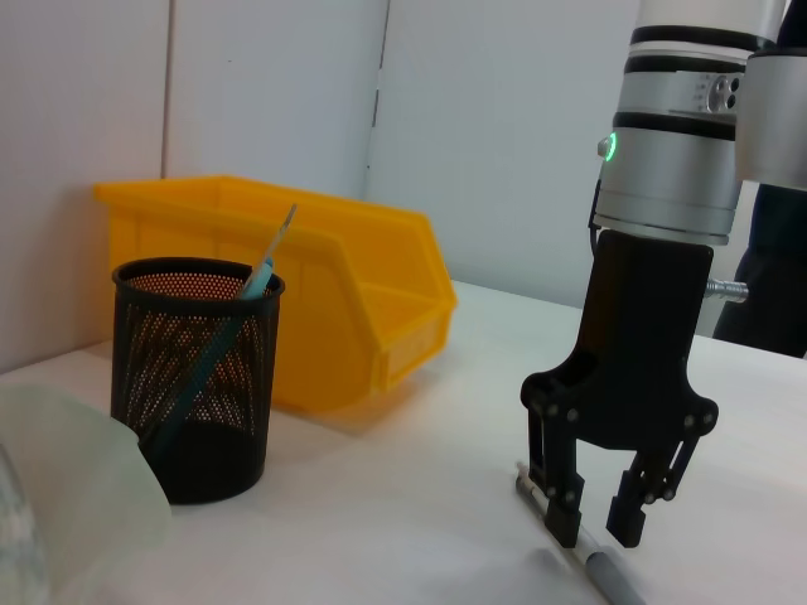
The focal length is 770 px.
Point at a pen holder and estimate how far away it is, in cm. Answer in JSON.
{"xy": [178, 305], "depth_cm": 34.6}
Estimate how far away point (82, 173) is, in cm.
51.9
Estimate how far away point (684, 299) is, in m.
0.303
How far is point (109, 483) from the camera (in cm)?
29.6
